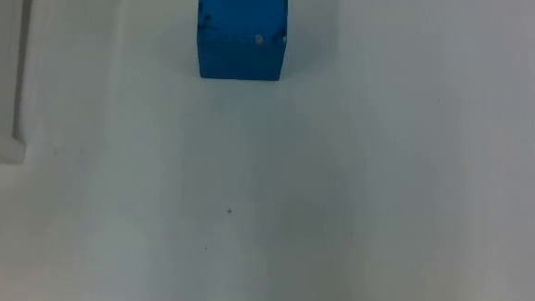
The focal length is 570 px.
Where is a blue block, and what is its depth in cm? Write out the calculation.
Location: (243, 27)
Edges: (197, 29), (286, 29)
Apparent span = 286 - 197 = 89 px
Actual span ~ 4.9 cm
Distance from the camera = focal length * actual span / apparent span = 570 * 4.9 / 89 = 31.4 cm
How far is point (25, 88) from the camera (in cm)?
36.0
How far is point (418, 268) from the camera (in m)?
0.34
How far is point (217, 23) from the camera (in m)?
0.31
